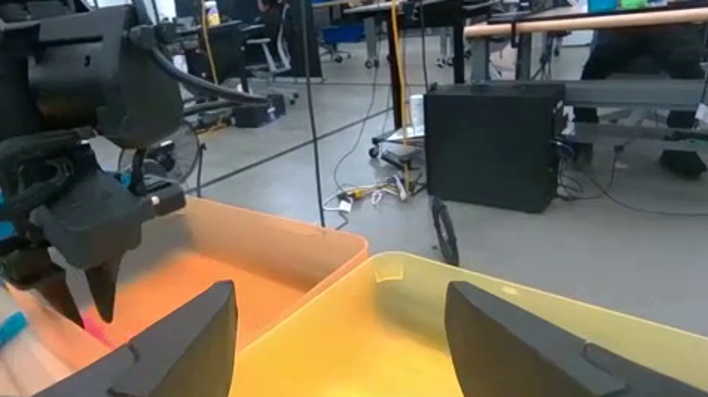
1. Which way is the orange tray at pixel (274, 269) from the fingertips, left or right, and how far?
33 mm left
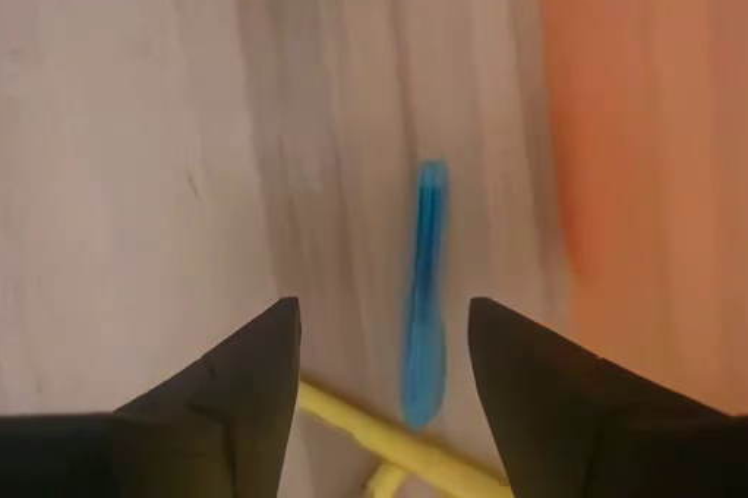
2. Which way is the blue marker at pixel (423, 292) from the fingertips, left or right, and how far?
18 mm right
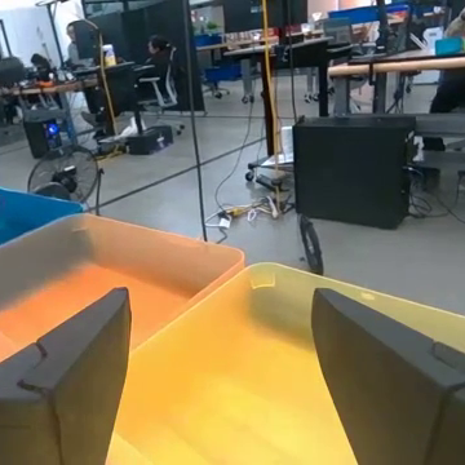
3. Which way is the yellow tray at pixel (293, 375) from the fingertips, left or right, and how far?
71 mm right
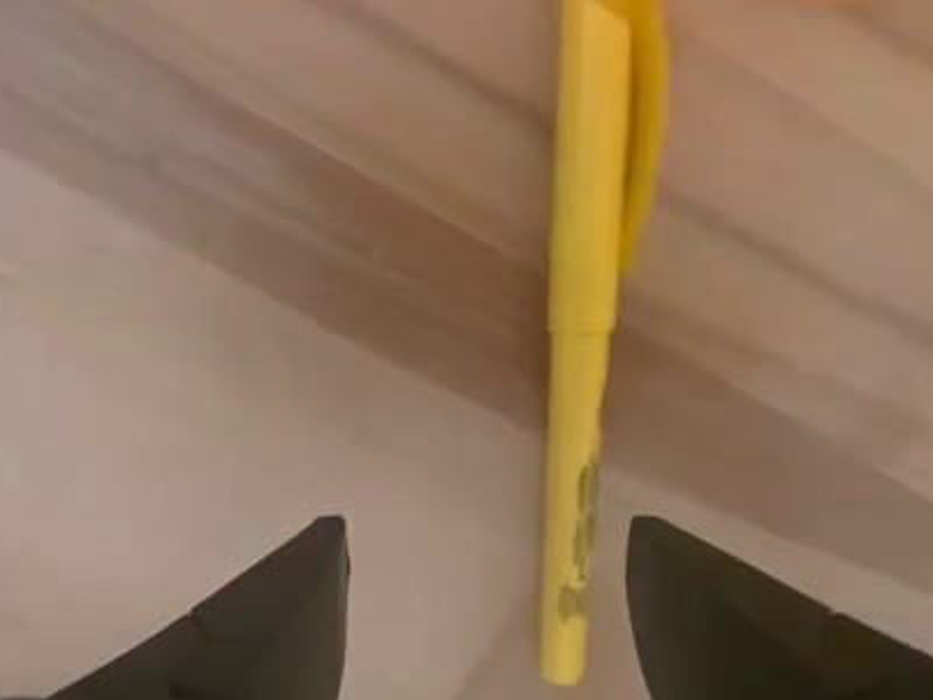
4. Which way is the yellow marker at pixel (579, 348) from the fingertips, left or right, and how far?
19 mm right
